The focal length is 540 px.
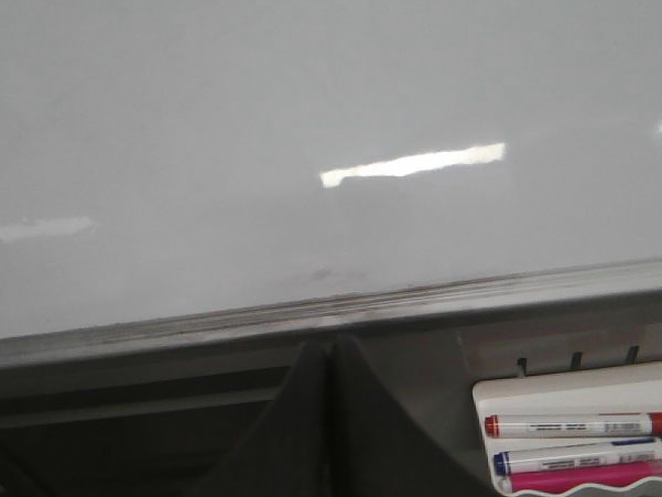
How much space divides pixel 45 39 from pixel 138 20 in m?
0.057

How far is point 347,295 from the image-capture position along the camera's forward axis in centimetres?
32.1

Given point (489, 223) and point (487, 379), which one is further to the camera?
point (487, 379)

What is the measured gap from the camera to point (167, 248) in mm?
325

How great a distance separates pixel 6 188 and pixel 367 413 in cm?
32.4

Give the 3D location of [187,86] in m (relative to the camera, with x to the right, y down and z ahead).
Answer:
(-0.083, -0.094, 0.310)

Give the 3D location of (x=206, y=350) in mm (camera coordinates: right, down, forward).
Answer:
(-77, 63, 337)

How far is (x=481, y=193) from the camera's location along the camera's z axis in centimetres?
30.5

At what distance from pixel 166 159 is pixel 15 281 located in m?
0.123

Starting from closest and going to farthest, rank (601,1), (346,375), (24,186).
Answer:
(346,375) < (601,1) < (24,186)

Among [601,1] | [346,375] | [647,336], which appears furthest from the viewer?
[647,336]

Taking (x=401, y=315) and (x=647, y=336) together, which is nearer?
(x=401, y=315)

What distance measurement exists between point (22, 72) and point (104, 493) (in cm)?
41.4

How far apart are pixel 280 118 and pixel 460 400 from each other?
10.72 inches

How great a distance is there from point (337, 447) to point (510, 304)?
0.233 m

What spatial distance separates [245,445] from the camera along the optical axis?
7.5 centimetres

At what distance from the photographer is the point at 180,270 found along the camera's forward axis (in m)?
0.326

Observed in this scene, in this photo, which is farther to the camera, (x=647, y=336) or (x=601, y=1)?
(x=647, y=336)

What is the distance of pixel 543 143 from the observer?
298 millimetres

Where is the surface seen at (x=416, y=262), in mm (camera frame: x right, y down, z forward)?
(50, 8, 314)

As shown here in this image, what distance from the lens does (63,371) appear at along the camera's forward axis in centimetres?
35.1

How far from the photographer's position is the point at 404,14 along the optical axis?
0.293m

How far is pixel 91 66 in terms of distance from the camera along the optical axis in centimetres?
31.4
